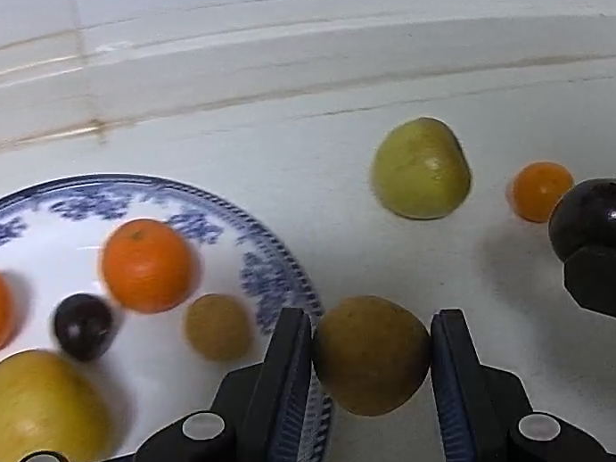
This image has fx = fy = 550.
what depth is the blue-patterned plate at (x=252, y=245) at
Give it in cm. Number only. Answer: 24.0
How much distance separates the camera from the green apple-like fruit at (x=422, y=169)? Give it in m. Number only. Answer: 0.251
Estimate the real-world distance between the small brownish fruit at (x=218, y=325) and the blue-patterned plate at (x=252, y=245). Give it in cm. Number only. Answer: 4.9
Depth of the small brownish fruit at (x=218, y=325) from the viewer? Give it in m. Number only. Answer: 0.199
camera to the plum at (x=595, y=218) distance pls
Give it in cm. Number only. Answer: 14.6
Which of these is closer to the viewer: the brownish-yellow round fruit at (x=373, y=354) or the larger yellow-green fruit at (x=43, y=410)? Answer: brownish-yellow round fruit
